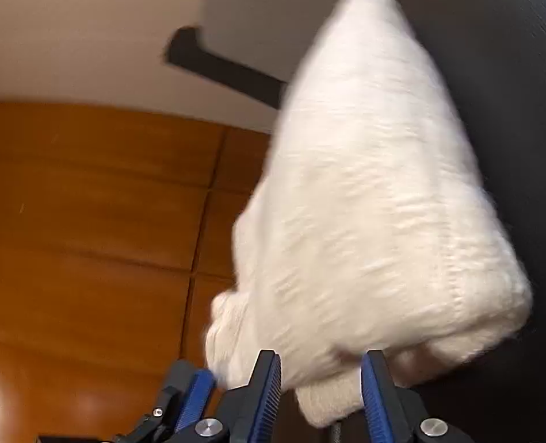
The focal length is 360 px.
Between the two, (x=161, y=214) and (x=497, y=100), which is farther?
(x=161, y=214)

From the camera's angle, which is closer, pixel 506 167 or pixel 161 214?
pixel 506 167

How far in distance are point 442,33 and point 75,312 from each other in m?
1.33

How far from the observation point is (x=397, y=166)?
134 millimetres

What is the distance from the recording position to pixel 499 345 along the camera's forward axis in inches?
4.50

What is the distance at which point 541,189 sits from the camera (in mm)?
110

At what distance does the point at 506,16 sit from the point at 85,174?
1575 millimetres

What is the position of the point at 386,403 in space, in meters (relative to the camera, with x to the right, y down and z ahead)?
(0.027, 0.044, 0.076)

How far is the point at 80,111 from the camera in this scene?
1.54 metres

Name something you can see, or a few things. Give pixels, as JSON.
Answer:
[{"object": "sweater", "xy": [374, 209]}]

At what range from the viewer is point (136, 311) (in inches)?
47.09

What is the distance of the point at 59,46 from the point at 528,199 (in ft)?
5.83

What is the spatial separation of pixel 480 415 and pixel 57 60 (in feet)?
6.11

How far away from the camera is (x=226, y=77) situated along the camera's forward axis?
1.22 m

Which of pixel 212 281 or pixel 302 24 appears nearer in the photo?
pixel 302 24

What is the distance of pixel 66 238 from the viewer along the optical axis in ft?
4.09

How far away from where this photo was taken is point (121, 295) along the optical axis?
3.963 feet

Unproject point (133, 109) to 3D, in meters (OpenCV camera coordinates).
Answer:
(-0.704, -0.569, 1.619)
